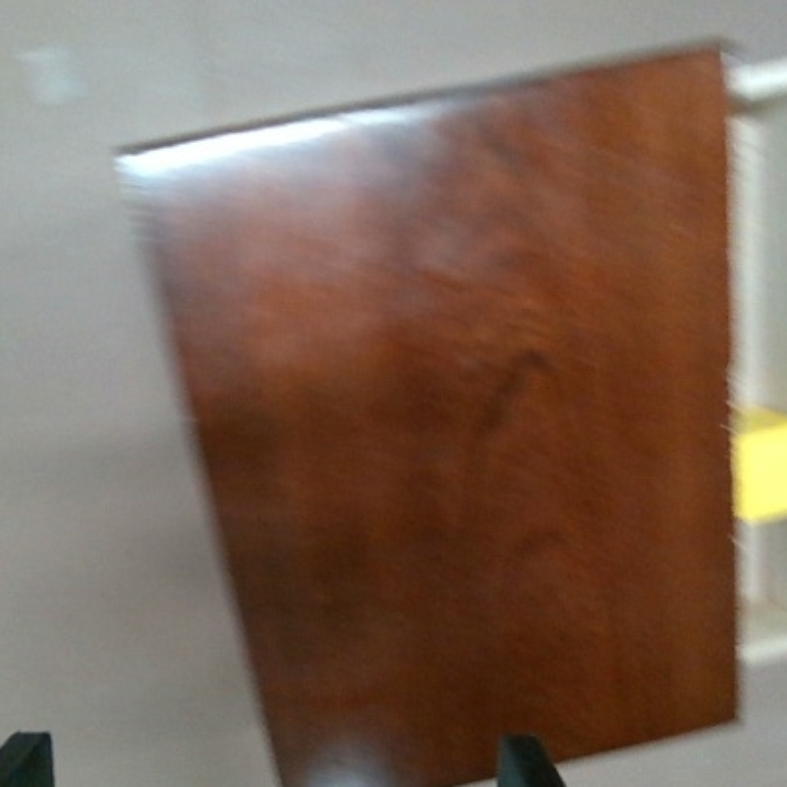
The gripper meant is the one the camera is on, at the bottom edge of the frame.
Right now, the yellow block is 37.2 centimetres from the gripper tips.
